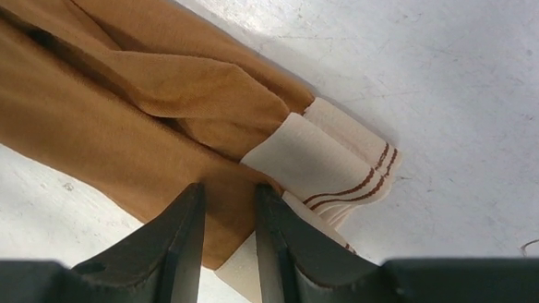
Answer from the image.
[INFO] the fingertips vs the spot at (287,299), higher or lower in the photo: higher
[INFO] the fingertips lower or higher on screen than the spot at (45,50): lower
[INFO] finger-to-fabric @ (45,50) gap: 85 mm
